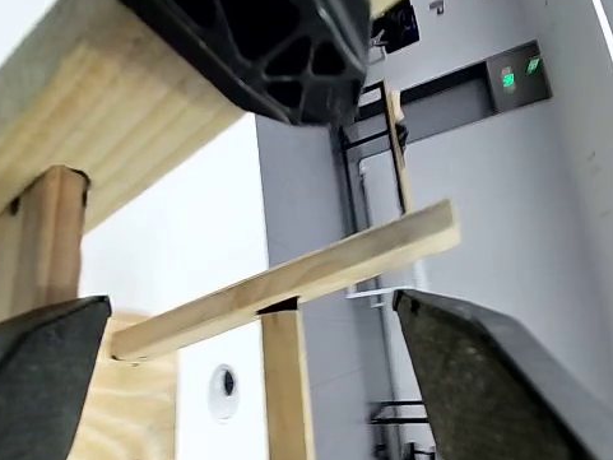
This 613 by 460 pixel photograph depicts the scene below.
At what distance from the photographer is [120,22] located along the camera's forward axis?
67 millimetres

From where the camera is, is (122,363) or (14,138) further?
(122,363)

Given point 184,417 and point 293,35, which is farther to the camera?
point 184,417

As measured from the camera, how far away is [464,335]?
73 millimetres

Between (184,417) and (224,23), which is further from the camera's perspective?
(184,417)

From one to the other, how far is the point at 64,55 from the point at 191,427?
0.280m

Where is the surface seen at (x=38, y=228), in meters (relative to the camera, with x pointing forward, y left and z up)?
(0.085, 0.063, 0.000)

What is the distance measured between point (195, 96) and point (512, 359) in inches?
3.03

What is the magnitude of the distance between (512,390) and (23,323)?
83 mm

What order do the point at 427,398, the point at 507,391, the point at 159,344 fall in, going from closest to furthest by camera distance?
the point at 507,391
the point at 427,398
the point at 159,344

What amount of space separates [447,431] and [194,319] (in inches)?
6.06

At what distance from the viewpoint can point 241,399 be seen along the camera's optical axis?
34.7 centimetres

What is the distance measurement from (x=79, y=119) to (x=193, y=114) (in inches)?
0.96

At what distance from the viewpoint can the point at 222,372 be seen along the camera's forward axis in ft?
1.085

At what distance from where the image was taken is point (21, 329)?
0.061 metres

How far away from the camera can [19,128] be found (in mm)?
80

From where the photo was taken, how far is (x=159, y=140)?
9.2 centimetres

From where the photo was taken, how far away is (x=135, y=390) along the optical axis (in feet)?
0.781

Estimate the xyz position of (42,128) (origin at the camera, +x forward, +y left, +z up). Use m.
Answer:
(0.081, 0.058, 0.022)

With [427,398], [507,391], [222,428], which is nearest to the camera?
[507,391]

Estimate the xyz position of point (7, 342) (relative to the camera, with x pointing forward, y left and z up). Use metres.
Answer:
(0.058, 0.049, -0.018)

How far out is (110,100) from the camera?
0.079 m

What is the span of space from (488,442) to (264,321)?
0.138 metres
